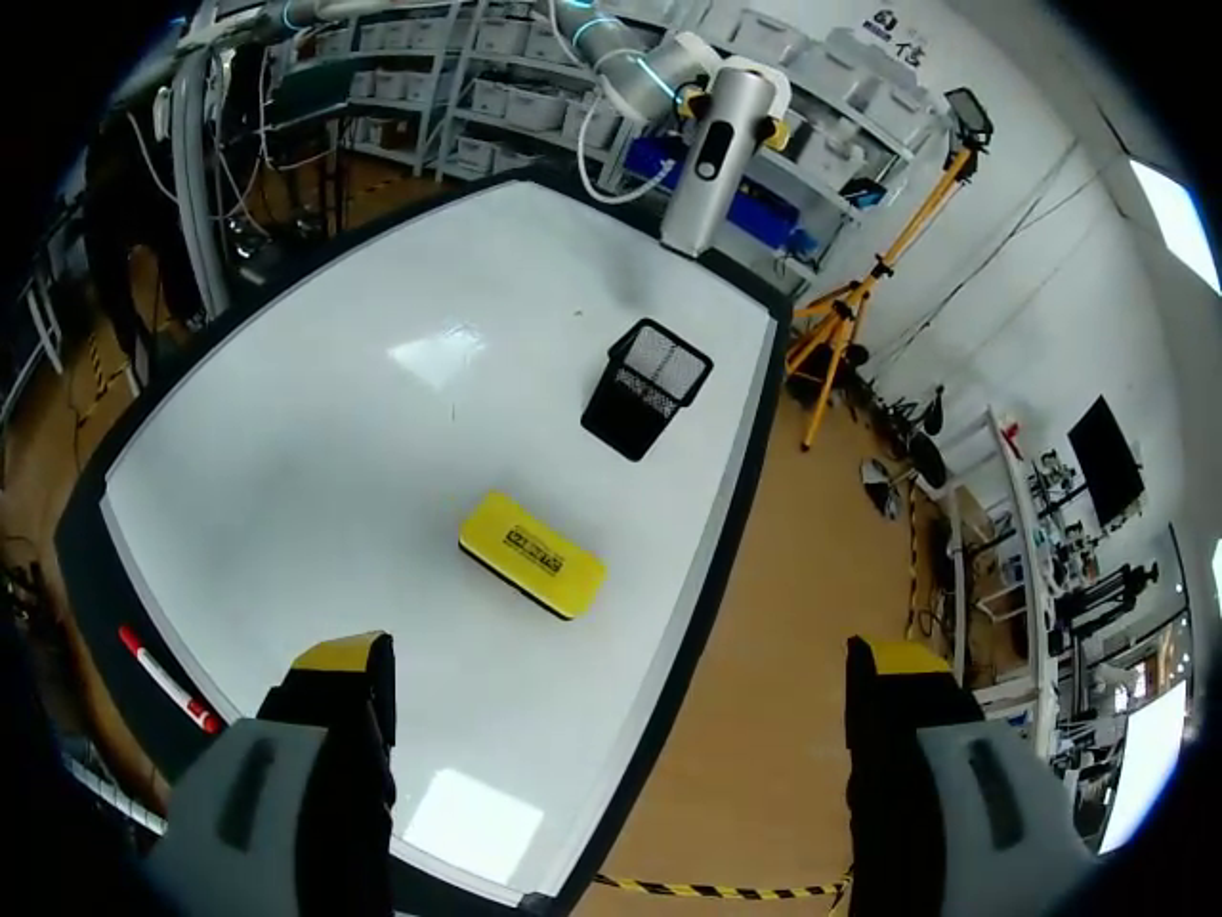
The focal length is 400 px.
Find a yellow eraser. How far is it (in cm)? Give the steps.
Pixel: (503, 535)
Edges: (472, 515), (593, 598)
Span in pixels = √((593 − 472)² + (598 − 515)²) = 147 px
True span ≈ 10.8 cm
Depth = focal length × true span / span in pixels = 400 × 10.8 / 147 = 29.4 cm
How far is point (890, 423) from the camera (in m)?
2.24
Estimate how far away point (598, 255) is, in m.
0.57
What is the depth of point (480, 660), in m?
0.26
